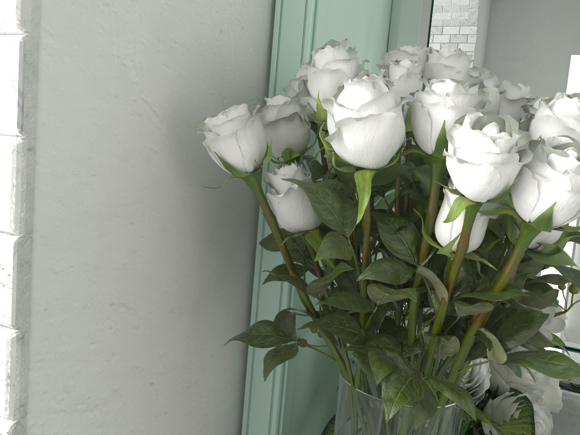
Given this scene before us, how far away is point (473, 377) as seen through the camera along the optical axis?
27.0 inches

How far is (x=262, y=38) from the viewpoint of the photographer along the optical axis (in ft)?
2.08

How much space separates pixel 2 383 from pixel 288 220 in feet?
0.81

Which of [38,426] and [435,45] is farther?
[435,45]

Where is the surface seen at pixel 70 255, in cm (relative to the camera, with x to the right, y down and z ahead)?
(-17, 5, 38)

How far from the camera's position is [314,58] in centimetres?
43

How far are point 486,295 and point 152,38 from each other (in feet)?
1.16

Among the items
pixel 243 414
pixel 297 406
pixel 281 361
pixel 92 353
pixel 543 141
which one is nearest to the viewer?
pixel 543 141

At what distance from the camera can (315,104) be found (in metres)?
0.43

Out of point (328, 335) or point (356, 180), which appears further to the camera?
point (328, 335)

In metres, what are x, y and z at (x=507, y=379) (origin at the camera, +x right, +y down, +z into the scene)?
(0.30, 0.25, 0.69)

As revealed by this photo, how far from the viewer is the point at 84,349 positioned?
0.41 metres

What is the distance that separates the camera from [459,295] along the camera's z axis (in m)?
0.40

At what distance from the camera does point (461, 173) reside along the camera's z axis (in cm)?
33

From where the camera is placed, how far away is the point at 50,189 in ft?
1.18

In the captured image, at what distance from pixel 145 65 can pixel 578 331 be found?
0.89 metres

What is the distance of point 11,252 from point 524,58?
90cm

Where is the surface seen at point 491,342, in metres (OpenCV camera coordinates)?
(0.16, 0.12, 0.41)

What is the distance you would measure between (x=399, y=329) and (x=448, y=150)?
21 cm

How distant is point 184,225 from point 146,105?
0.14m

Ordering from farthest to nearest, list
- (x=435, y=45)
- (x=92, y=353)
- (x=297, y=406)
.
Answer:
(x=435, y=45) > (x=297, y=406) > (x=92, y=353)

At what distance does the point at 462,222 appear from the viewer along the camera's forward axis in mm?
377

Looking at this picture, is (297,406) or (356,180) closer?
(356,180)
